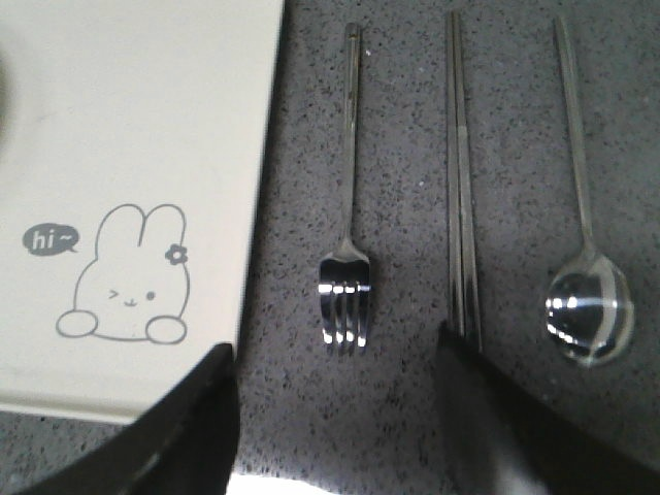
> How far ahead, along the approach direction, is the fork at column 344, row 288 from the gripper fingers?
11.2 cm
> Give the horizontal offset in the image from the fingertips to the rabbit drawing.
left by 10.3 cm
> Which way should the end effector shift to line up with the slim silver utensil at column 590, row 308, left or right?
right
> Are my finger tips less than 18 cm off from the slim shiny metal utensil at column 464, row 288? Yes or no?
yes
